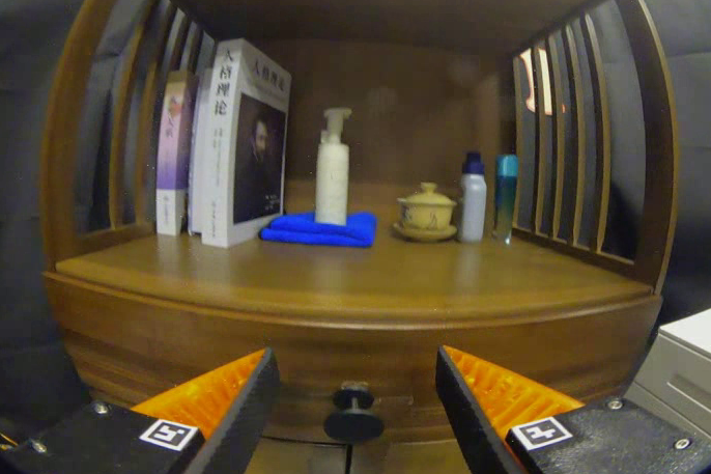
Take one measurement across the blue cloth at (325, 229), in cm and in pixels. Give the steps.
Real size: about 13.8 cm
Endpoints: (263, 228), (375, 230)
Size in the image = sqrt((375 - 263)^2 + (230 - 228)^2) = 112 px
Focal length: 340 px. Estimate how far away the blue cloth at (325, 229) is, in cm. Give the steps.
Depth = focal length * real size / size in the image = 340 * 13.8 / 112 = 41.9 cm
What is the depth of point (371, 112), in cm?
53.8
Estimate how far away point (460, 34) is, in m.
0.452
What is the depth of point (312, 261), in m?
0.320
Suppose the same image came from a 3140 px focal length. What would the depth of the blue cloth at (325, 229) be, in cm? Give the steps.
Depth = focal length * real size / size in the image = 3140 * 13.8 / 112 = 386.9 cm
